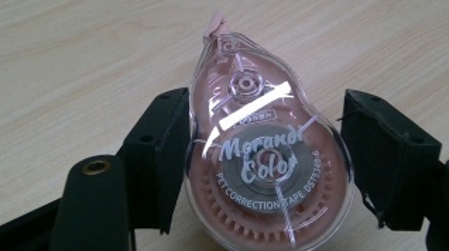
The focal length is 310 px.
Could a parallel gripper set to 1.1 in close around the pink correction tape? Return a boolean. False
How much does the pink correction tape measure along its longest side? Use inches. 2.5 in
